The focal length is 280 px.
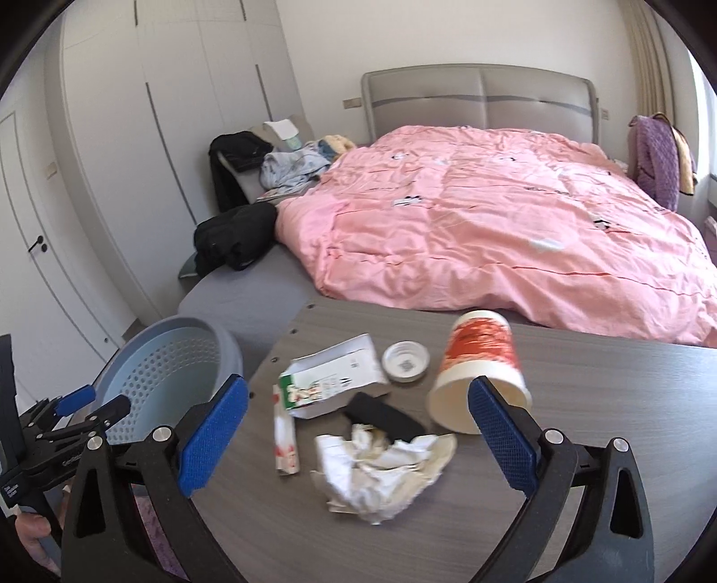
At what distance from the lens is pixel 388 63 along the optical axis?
159.2 cm

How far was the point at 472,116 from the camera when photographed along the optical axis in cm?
154.3

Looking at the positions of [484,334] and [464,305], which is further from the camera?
[464,305]

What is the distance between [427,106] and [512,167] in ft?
3.67

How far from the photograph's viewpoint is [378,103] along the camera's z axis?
174.9cm

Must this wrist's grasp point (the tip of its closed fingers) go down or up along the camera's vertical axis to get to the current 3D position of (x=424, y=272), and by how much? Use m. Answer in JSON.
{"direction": "up", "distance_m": 0.087}

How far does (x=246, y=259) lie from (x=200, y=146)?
1.21 meters

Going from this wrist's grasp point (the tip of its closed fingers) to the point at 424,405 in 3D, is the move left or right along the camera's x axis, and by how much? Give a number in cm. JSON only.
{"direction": "right", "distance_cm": 5.3}

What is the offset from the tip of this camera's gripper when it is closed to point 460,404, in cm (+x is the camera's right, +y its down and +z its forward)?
(6.8, 3.4, 4.0)

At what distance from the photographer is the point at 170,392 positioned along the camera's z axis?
14.73 inches

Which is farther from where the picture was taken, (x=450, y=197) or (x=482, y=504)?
(x=450, y=197)

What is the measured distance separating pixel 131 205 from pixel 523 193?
168.9 centimetres

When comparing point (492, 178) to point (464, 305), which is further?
point (492, 178)

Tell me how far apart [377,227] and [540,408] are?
1.866ft

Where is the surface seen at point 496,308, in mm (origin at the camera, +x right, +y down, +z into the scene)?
(232, 14, 424)

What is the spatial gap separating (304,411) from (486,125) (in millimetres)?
2166

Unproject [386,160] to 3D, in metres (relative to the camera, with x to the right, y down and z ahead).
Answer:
(0.139, -0.706, 1.264)

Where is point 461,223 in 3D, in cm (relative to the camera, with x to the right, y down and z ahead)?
(23.6, -17.7, 58.4)

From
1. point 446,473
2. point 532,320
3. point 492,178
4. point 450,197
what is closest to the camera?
point 446,473

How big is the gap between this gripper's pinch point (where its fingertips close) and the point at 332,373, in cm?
10.2

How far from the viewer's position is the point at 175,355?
14.45 inches

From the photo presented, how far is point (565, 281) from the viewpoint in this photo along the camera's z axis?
38.5cm

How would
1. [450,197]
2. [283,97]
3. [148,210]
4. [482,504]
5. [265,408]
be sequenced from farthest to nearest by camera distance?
[283,97], [148,210], [450,197], [265,408], [482,504]

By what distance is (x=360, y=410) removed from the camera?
184 mm

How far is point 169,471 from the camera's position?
47 mm

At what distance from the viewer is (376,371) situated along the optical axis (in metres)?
0.22

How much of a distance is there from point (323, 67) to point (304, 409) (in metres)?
2.67
